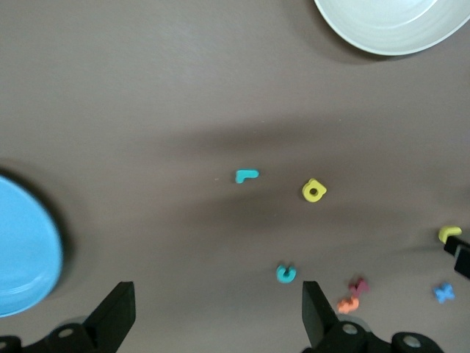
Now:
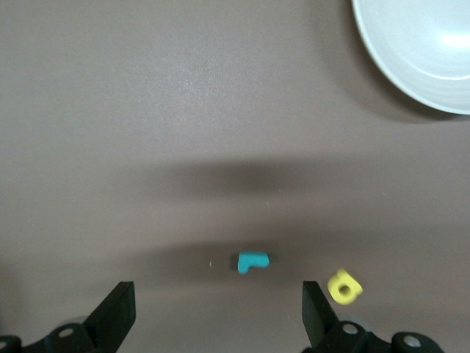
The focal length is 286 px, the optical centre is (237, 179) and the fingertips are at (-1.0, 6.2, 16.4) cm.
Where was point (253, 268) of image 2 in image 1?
[247, 179]
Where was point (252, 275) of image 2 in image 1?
[246, 183]
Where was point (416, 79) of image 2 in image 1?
[358, 29]
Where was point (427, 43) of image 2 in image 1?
[366, 1]
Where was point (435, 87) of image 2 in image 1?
[372, 35]
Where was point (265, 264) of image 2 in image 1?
[256, 176]
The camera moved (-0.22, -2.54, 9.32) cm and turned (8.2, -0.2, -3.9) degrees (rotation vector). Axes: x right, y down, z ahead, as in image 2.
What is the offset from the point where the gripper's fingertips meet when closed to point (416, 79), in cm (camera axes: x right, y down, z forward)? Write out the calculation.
Match in image 1: (358, 29)
Lens distortion: small
Corrected for the turn = (358, 29) rotated by (-8.2, 0.2, 3.9) degrees = (360, 86)
Disparity in x = 360 − 416 = -56 px
Pixels from centre = 360 − 237 = 123 px
Depth = (focal length × move right − pixels from centre × move ahead) ÷ disparity = (286 × (-0.22) − 123 × 9.32) ÷ (-56) = (-62.92 − 1146.36) ÷ (-56) = -1209.28 ÷ (-56) = 21.6 cm
Right of the camera ≈ 13.7 cm
Down from the camera ≈ -7.7 cm
Offset = (right, down, depth) − fingertips = (13.7, -7.7, 21.6) − (-1.0, 6.2, 16.4) = (14.7, -13.9, 5.2) cm
Would the fingertips close on that exact spot? no
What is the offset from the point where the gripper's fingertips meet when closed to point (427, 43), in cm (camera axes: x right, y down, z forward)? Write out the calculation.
Match in image 1: (366, 1)
Lens distortion: small
Corrected for the turn = (366, 1) rotated by (-8.2, 0.2, 3.9) degrees = (368, 62)
Disparity in x = 368 − 427 = -59 px
Pixels from centre = 368 − 237 = 131 px
Depth = (focal length × move right − pixels from centre × move ahead) ÷ disparity = (286 × (-0.22) − 131 × 9.32) ÷ (-59) = (-62.92 − 1220.92) ÷ (-59) = -1283.84 ÷ (-59) = 21.8 cm
Right of the camera ≈ 14.8 cm
Down from the camera ≈ -10.5 cm
Offset = (right, down, depth) − fingertips = (14.8, -10.5, 21.8) − (-1.0, 6.2, 16.4) = (15.8, -16.7, 5.4) cm
Would the fingertips close on that exact spot? no
